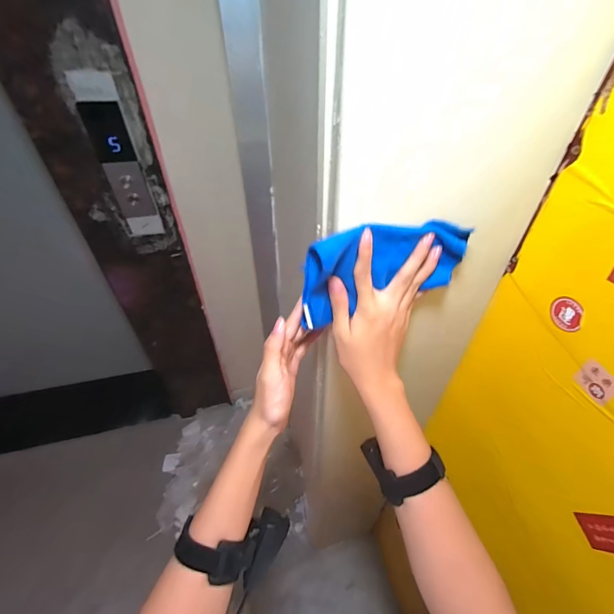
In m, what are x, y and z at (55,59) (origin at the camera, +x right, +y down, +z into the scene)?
(-0.521, -0.519, 0.729)

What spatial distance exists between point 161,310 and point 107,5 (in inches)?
34.80

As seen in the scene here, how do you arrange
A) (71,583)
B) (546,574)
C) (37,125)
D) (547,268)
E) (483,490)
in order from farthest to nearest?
(71,583) → (37,125) → (483,490) → (546,574) → (547,268)

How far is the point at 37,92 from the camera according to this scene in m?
0.767

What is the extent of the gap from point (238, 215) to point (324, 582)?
1.465 metres

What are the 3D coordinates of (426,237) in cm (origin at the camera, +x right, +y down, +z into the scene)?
(12.6, -7.3, 33.6)

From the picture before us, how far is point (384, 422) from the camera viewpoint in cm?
34.5

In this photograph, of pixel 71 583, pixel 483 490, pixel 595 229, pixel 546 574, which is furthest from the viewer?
pixel 71 583

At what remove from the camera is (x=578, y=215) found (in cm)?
30.8

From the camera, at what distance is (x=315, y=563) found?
130.4cm

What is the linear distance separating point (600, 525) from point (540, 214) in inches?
14.10

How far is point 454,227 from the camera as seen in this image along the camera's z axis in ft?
1.060

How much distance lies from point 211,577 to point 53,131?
0.975 meters

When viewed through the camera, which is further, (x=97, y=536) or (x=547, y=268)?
(x=97, y=536)

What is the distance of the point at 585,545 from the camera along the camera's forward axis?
1.239 ft

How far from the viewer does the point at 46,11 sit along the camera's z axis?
0.689m

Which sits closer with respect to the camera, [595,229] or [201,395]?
[595,229]

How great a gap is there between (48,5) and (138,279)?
716 mm

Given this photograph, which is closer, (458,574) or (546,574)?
(458,574)

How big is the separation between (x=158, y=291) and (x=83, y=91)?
0.631m

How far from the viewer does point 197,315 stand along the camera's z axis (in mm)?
1343

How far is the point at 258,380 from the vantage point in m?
0.342

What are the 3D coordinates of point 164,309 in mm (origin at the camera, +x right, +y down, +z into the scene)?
(-529, 8, 1304)
